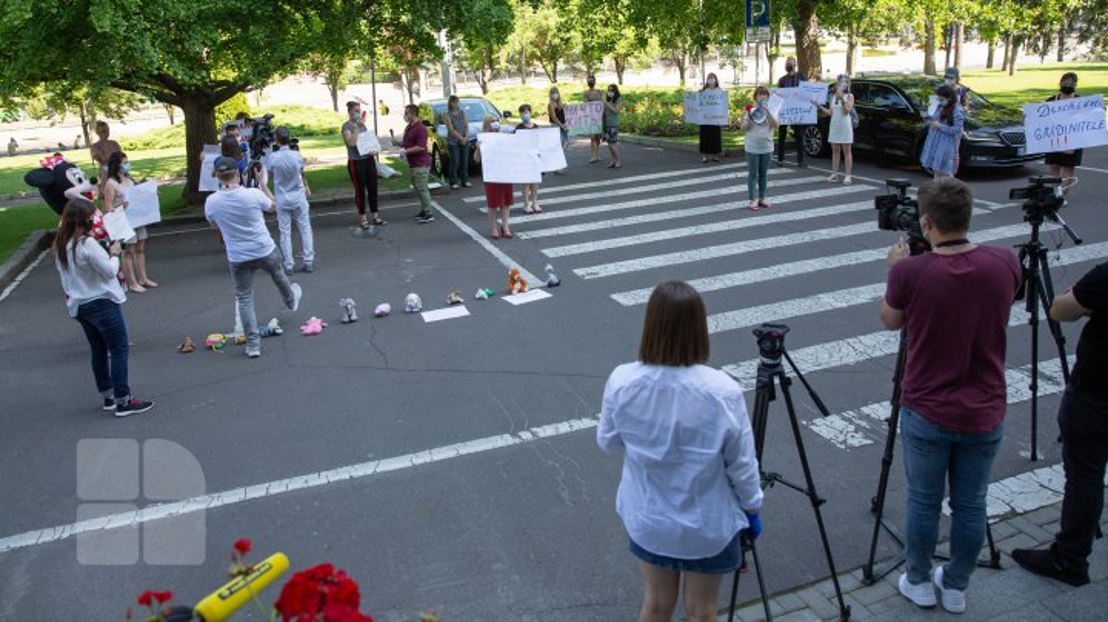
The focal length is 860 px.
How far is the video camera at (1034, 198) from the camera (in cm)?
539.8
